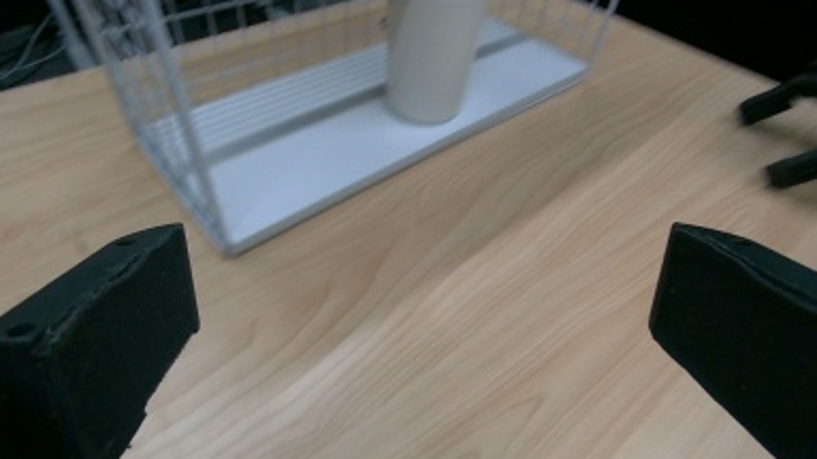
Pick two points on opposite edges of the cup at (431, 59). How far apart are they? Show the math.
Physical size ≈ 6.5 cm
Edge pixels: (387, 59), (474, 59)
Size in pixels = 474 - 387 = 87 px
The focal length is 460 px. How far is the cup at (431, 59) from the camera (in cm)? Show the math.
Distance = focal length · physical size / size in pixels = 460 · 6.5 / 87 = 34.4 cm
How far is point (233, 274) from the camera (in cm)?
28.8
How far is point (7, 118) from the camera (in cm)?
37.7
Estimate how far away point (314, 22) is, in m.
0.525
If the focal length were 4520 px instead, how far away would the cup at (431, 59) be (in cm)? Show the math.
Distance = focal length · physical size / size in pixels = 4520 · 6.5 / 87 = 337.7 cm
